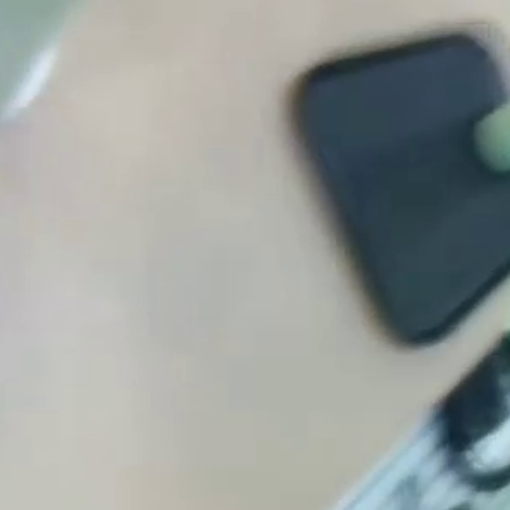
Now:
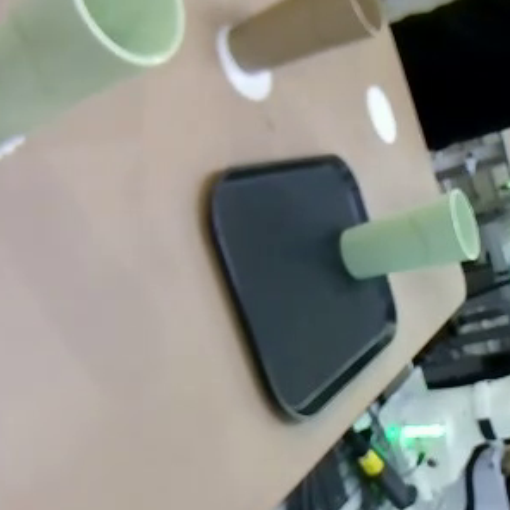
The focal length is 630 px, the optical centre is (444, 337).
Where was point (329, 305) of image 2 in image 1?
[467, 206]
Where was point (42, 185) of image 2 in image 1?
[74, 128]
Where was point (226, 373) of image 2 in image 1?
[330, 299]
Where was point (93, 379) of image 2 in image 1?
[154, 331]
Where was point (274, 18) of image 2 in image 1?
out of view
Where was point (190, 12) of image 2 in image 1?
out of view
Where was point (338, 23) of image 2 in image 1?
out of view
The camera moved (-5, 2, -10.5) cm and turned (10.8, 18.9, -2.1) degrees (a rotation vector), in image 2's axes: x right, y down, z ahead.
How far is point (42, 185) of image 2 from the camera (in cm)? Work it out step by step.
In image 1: (74, 128)
Lens distortion: too large to triangulate
Depth by eye ≈ 36.9 cm
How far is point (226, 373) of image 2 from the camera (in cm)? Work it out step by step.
In image 1: (330, 299)
Lens distortion: too large to triangulate
Depth by eye ≈ 53.7 cm
